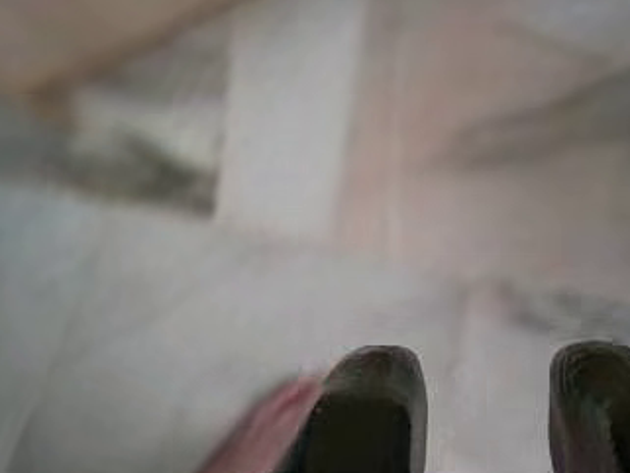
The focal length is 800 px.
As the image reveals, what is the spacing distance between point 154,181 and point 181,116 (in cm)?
6.6

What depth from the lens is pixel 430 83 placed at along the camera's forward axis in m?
0.737

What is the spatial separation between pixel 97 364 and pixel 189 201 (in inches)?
7.16

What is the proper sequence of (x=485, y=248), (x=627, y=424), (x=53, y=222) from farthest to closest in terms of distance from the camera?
(x=53, y=222) > (x=485, y=248) > (x=627, y=424)

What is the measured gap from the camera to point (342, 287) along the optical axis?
71.1 cm

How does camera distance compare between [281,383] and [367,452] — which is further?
[281,383]

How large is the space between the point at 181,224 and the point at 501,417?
0.345m

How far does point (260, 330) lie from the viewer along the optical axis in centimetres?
72.5

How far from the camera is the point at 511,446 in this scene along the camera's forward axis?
64.2cm

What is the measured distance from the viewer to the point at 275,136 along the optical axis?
75.9 centimetres

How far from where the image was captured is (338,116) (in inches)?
29.44

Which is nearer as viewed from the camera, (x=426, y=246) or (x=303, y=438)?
(x=303, y=438)

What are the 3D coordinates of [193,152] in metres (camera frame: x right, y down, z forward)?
(-0.110, -0.076, 0.785)

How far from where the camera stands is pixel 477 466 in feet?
2.112

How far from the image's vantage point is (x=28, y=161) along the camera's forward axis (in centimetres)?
87.8

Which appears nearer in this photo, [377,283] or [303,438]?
[303,438]

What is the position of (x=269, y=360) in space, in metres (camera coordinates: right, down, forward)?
(-0.038, 0.111, 0.716)

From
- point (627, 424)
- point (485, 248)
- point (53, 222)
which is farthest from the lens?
point (53, 222)

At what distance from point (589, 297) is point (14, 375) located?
0.574 meters

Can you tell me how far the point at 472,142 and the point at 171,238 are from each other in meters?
0.292

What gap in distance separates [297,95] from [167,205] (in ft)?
0.523

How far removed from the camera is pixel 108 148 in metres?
0.829

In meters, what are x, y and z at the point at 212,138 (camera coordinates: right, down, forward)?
(-0.091, -0.089, 0.779)
